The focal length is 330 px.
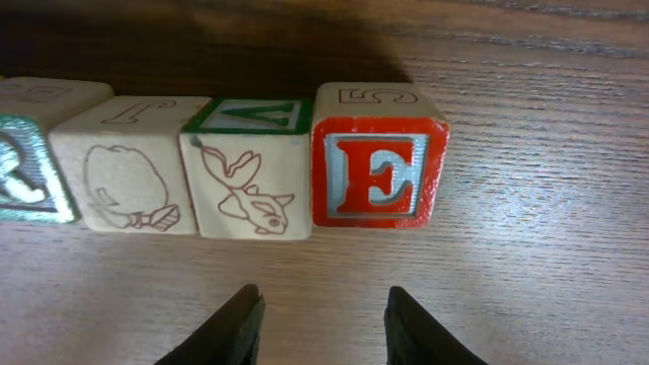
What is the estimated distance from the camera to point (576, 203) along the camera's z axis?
11.5cm

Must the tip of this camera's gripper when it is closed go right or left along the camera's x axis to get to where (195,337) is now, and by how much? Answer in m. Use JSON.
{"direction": "left", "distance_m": 0.024}

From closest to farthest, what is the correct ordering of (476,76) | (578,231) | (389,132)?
(389,132) < (476,76) < (578,231)

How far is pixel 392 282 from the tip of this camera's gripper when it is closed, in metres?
0.052

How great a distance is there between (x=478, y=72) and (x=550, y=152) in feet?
0.126

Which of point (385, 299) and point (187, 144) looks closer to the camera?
point (187, 144)

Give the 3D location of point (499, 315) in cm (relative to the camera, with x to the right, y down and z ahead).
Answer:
(8.0, 6.0, 14.6)

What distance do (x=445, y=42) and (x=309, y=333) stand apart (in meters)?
0.134

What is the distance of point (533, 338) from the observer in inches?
6.04

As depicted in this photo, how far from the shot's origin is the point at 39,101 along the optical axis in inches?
3.15

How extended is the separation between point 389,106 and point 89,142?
0.069 m

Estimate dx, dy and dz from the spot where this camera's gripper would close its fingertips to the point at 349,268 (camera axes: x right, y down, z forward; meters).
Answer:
(0.011, 0.000, 0.038)

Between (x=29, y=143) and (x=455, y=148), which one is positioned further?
(x=455, y=148)

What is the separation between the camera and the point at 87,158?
3.02 inches

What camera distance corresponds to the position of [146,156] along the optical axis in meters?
0.076

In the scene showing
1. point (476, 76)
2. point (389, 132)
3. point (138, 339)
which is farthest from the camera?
point (138, 339)

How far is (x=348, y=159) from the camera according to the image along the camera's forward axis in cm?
7.5

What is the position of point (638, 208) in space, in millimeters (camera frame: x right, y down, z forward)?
(112, 9, 116)

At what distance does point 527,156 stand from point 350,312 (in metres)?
0.095

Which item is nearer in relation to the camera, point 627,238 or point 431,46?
point 431,46

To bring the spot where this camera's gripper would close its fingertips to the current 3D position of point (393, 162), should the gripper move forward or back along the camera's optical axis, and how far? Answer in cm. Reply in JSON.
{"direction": "back", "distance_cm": 1.9}

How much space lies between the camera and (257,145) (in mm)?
74

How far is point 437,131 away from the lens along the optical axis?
0.071 metres

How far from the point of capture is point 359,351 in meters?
0.161

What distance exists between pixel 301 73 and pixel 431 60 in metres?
0.037

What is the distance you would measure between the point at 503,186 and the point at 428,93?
44mm

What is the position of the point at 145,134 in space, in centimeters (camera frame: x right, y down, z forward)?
(-4.0, -1.1, 7.4)
